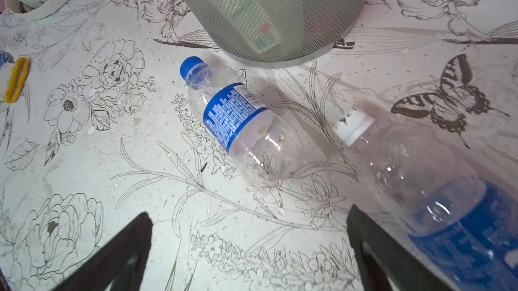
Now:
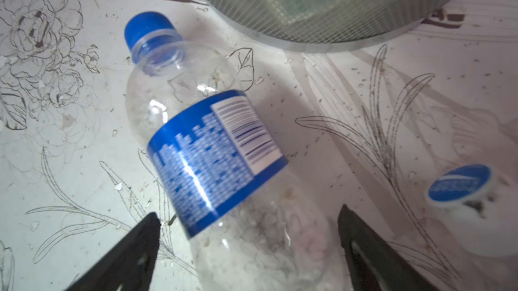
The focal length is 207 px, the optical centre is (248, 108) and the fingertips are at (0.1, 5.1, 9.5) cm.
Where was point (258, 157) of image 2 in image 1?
[256, 104]
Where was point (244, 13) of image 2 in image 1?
[238, 50]
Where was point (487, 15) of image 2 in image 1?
[365, 41]
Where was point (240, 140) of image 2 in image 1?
[248, 98]
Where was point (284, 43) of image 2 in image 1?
[262, 64]
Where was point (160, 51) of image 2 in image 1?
[199, 74]
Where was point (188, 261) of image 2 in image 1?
[213, 191]
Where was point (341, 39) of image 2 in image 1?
[288, 58]
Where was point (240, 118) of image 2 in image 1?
[246, 92]
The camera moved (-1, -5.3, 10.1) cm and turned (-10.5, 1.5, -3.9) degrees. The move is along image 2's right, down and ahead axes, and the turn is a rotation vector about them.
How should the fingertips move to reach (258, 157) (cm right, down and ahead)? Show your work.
Match in image 1: (256, 104)
Lens distortion: small
Without the rotation = (256, 104) rotated by (10.5, -1.5, 3.9) degrees = (252, 66)
Disparity in y = 66 - 157 = -91 px
Pixels from centre = 66 - 108 = -42 px
Depth = (focal length * move down - pixels from centre * move ahead) / disparity = (207 * (-5.3) - (-42) * 10.1) / (-91) = (-1097.1 - (-424.2)) / (-91) = -672.9 / (-91) = 7.4 cm
Right of the camera = (x - centre x) * depth / focal length = (258 - 248) * 7.4 / 207 = 0.4 cm
Down from the camera = (y - centre y) * depth / focal length = (157 - 108) * 7.4 / 207 = 1.8 cm
From the fingertips = (right, down, depth) - fingertips = (0.4, 1.8, 7.4) - (0.1, 5.1, 9.5) = (0.3, -3.3, -2.1) cm
Between the fingers? no
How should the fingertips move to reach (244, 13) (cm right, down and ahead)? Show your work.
Match in image 1: (238, 50)
Lens distortion: small
Without the rotation = (238, 50) rotated by (10.5, -1.5, 3.9) degrees = (237, 5)
Disparity in y = 5 - 13 = -8 px, too small to triangulate
Depth by eye ≈ 11.8 cm
Right of the camera ≈ -0.2 cm
Down from the camera ≈ -5.0 cm
From the fingertips = (right, down, depth) - fingertips = (-0.2, -5.0, 11.8) - (0.1, 5.1, 9.5) = (-0.3, -10.1, 2.3) cm
Between the fingers? no
